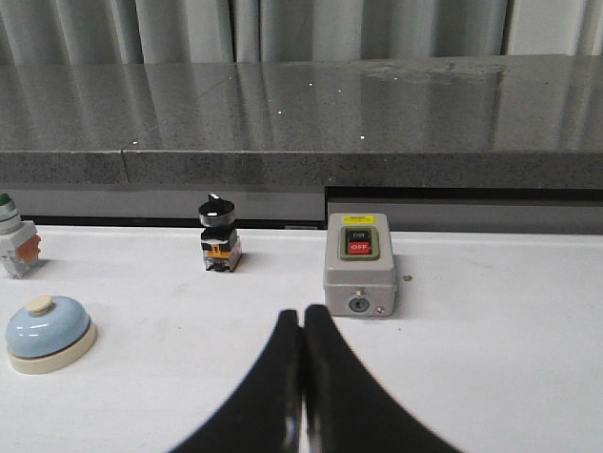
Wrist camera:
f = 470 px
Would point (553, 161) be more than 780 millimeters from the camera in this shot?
No

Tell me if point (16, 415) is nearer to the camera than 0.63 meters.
Yes

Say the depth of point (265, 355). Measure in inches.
3.5 inches

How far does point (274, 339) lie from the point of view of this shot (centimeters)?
9.5 centimeters

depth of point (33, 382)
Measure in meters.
0.349 meters

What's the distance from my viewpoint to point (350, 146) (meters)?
0.501 meters

